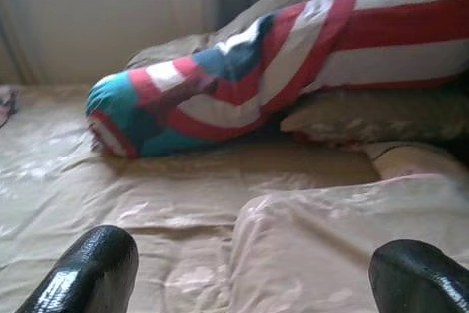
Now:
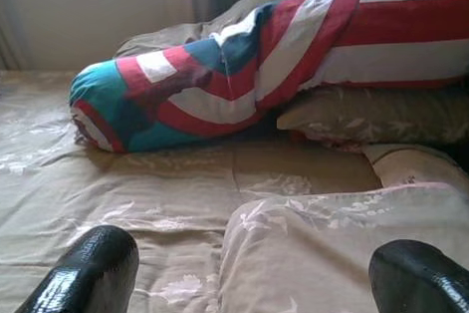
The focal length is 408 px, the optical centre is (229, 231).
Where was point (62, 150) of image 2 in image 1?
[79, 156]
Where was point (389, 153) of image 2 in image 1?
[389, 149]
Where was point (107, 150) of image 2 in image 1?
[121, 155]
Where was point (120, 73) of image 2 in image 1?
[133, 83]
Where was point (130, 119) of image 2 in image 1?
[143, 125]
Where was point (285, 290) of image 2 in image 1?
[290, 273]
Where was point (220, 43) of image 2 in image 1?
[225, 52]
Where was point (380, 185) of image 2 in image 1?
[380, 179]
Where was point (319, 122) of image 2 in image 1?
[321, 122]
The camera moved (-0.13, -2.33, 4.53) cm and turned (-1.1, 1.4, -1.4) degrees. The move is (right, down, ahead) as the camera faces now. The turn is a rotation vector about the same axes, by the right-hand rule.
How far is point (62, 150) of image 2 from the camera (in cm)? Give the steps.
Same point in image 1: (79, 156)
Lens distortion: small
Without the rotation = (79, 156) rotated by (1.1, -1.4, 1.4) degrees = (69, 143)
Parallax in x = 69 − 62 = 7 px, too small to triangulate
Depth ≈ 90.1 cm
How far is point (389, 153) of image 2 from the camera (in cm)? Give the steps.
Same point in image 1: (389, 149)
Lens distortion: small
Without the rotation = (389, 149) rotated by (1.1, -1.4, 1.4) degrees = (380, 145)
Parallax in x = 380 − 389 = -9 px, too small to triangulate
Depth ≈ 80.9 cm
